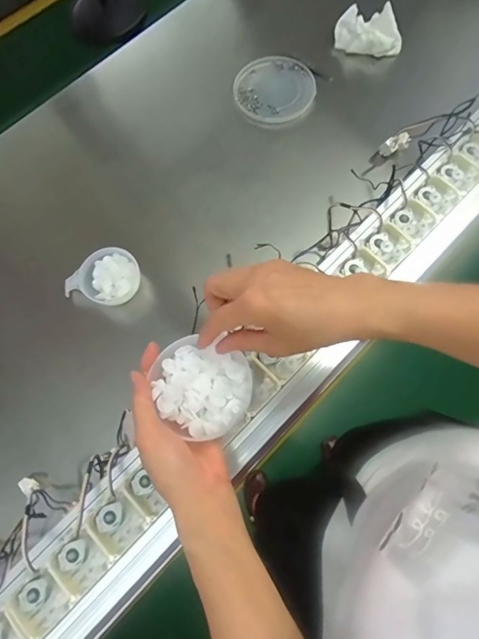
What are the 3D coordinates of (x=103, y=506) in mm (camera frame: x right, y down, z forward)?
(-146, 201, 421)

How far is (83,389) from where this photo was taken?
47.43 inches

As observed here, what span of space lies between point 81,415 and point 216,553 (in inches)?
41.93

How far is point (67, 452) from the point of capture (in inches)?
48.13

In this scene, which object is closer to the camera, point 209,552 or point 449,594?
point 449,594

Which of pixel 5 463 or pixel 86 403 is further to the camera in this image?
pixel 86 403

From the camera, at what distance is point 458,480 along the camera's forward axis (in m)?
0.243

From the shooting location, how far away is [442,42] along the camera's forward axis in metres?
1.172

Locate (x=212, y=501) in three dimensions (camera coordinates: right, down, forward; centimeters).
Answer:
(-2.2, 14.4, 31.0)

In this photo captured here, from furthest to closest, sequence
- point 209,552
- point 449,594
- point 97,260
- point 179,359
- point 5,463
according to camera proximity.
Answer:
point 5,463 → point 97,260 → point 179,359 → point 209,552 → point 449,594

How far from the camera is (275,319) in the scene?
0.979 feet

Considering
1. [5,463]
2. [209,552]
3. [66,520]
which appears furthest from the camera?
[5,463]

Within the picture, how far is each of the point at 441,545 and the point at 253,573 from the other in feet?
0.501

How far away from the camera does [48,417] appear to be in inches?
45.70

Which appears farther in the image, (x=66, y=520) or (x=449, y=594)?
(x=66, y=520)

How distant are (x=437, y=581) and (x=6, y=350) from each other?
110.8 centimetres

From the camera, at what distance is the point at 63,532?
17.07 inches

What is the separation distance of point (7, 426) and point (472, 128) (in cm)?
121.7

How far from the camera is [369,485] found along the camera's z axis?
410 millimetres

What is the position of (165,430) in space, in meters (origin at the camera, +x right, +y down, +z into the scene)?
(-0.061, 0.092, 0.324)

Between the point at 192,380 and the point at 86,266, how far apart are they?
38.5cm

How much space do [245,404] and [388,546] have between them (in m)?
0.151

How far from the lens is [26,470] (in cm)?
109.2
